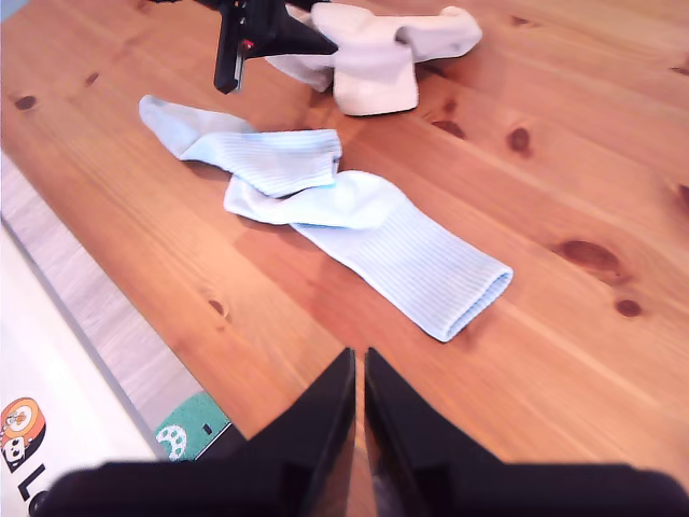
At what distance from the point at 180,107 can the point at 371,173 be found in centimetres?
19.1

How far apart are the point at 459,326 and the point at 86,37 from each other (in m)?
0.575

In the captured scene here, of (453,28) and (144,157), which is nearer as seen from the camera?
(453,28)

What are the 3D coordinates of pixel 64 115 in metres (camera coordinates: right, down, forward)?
(-0.310, -0.157, 0.526)

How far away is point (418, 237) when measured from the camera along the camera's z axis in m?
0.347

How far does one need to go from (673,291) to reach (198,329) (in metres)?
0.317

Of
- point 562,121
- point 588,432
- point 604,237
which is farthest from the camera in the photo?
point 562,121

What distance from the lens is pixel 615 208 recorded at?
331mm

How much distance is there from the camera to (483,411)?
0.289 m

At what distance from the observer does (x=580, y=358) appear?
29.1 cm

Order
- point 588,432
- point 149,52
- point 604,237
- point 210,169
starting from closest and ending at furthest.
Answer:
point 588,432
point 604,237
point 210,169
point 149,52

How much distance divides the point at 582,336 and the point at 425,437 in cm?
24.7

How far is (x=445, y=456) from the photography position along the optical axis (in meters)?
0.079

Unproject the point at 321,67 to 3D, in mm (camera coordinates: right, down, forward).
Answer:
(-27, -174, 437)

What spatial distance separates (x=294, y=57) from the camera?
0.426m

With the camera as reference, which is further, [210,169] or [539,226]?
[210,169]

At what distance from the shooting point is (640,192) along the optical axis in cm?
33.2

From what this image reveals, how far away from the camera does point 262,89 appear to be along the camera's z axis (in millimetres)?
473

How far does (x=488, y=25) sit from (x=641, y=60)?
0.132 m

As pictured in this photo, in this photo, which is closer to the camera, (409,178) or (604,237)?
(604,237)

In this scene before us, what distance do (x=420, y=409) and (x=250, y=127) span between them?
39.0cm

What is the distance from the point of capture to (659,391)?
0.896 ft

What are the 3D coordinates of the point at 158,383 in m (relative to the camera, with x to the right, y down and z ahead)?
(-0.138, 0.087, 0.349)
